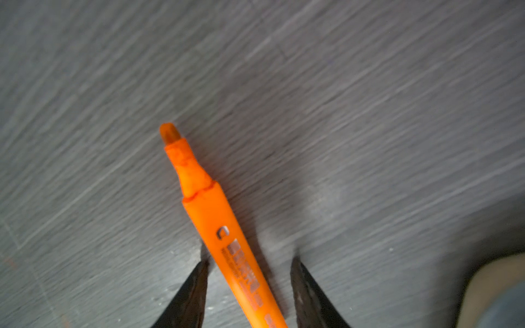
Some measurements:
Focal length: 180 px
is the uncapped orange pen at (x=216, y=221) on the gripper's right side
no
